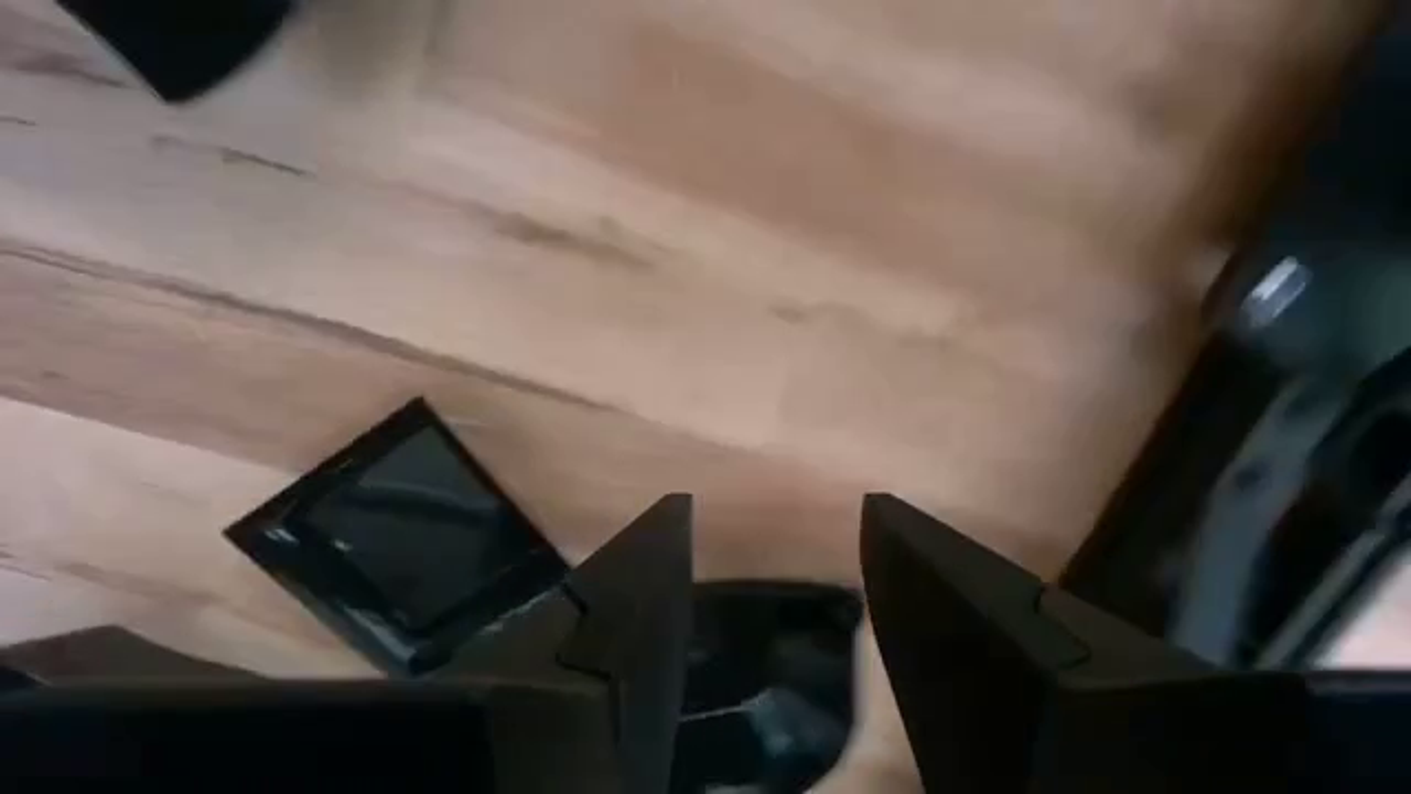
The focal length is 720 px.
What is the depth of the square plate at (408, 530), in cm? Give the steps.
Real size ≈ 6.1 cm
Opposite edges: (320, 617), (489, 474)
Size in pixels = √((489 − 320)² + (617 − 474)²) = 221 px
Distance = focal length × real size ÷ size in pixels = 720 × 6.1 ÷ 221 = 19.9 cm
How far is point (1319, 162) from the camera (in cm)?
15.9
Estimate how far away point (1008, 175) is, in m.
0.169
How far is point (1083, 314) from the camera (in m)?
0.183
